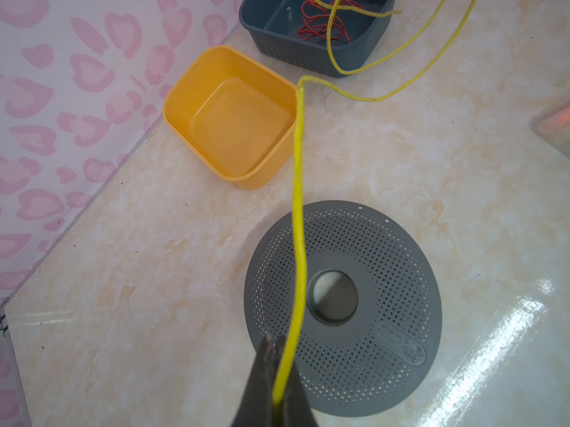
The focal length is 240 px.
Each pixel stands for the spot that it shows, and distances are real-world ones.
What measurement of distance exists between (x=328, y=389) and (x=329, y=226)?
5.89 inches

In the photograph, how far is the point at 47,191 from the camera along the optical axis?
0.45 meters

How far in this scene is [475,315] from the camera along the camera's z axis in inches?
10.76

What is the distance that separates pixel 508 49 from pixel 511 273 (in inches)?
11.02

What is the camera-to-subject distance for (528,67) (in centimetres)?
32.7

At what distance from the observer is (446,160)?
323mm

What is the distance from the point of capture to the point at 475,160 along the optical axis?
1.031ft

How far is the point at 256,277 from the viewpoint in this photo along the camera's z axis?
0.28 metres

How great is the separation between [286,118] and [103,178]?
429 mm

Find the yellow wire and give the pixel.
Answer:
(298, 185)

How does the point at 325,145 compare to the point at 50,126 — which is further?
the point at 50,126

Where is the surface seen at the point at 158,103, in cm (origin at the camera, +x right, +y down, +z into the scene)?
(-27.9, -22.6, 51.1)

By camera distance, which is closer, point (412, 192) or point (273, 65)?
point (412, 192)

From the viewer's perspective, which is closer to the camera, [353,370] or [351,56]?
[353,370]

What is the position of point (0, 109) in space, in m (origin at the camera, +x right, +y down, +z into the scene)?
(-0.443, -0.152, 0.347)

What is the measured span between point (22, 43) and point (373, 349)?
594 millimetres

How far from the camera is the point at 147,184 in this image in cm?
46.1

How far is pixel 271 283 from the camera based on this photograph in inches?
10.78
